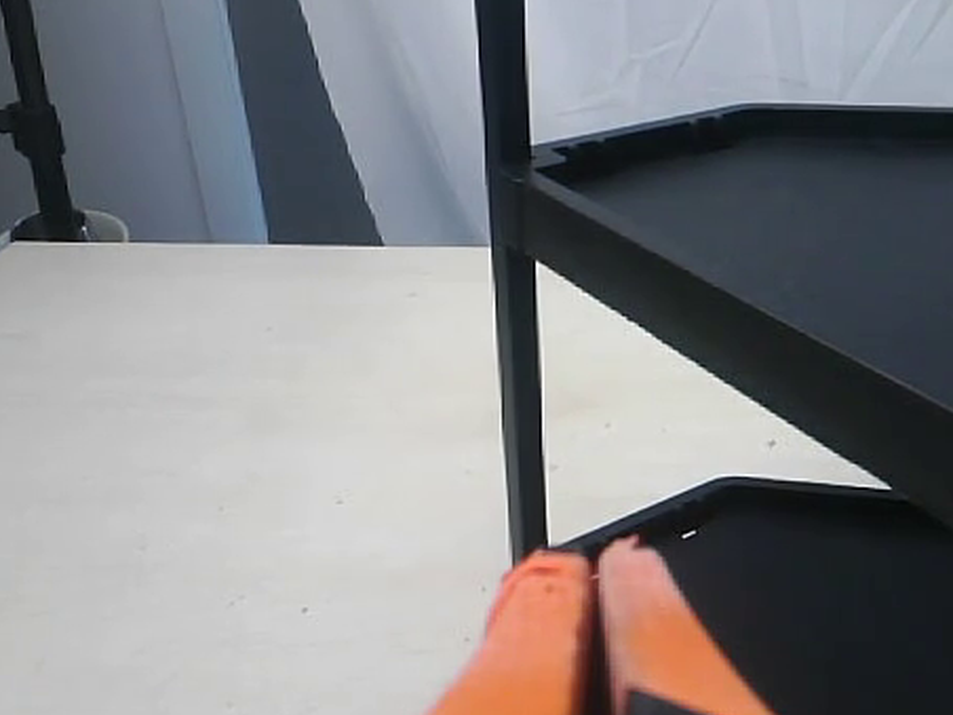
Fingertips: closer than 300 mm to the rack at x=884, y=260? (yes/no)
yes

